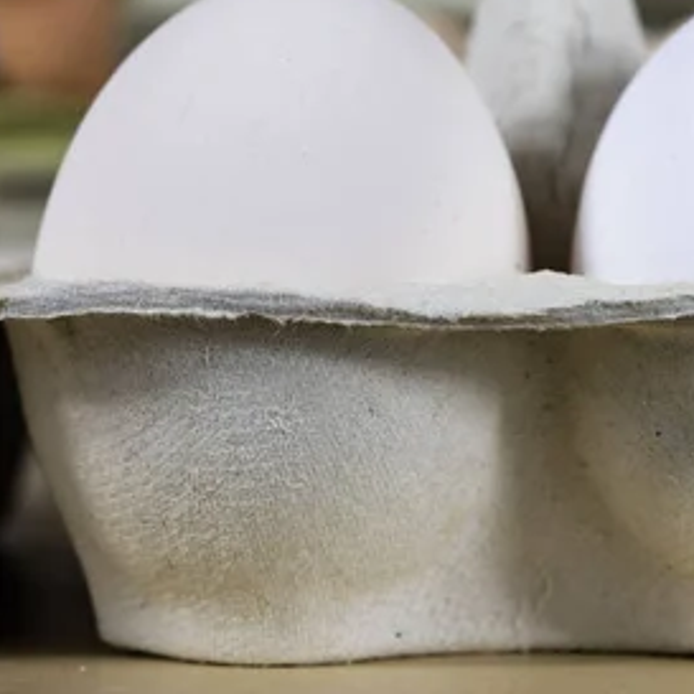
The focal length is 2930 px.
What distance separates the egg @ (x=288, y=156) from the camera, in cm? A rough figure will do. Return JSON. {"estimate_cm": 26}
